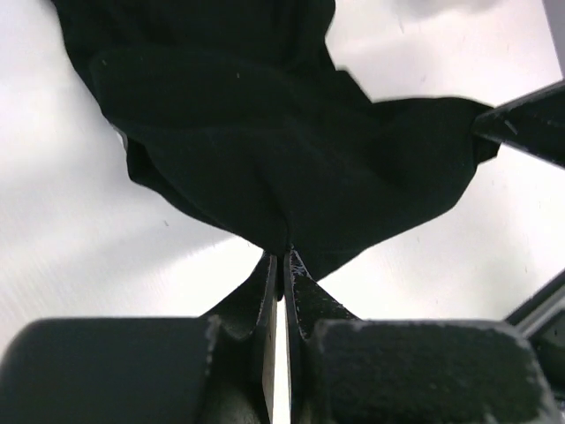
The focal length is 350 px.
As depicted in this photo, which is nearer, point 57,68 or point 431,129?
point 431,129

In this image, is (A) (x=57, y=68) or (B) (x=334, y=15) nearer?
(A) (x=57, y=68)

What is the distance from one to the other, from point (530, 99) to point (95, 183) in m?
0.333

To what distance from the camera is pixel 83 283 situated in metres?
0.279

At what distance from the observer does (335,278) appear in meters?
0.371

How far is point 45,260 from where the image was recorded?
27.0cm

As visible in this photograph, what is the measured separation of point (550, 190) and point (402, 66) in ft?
1.034

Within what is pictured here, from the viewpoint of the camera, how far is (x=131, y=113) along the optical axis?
0.873 feet

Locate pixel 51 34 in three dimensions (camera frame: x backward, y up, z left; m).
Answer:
(-0.275, 0.147, 0.187)

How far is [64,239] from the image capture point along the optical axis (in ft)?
0.903

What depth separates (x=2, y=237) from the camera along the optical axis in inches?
10.22

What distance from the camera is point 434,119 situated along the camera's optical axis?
9.51 inches

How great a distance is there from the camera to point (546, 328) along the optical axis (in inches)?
19.60

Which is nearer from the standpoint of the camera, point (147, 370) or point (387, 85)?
point (147, 370)

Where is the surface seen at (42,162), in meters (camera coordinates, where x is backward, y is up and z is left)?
(-0.271, 0.044, 0.191)

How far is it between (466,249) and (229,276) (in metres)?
0.313

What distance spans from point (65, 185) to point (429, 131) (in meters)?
0.280

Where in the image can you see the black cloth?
(265, 151)
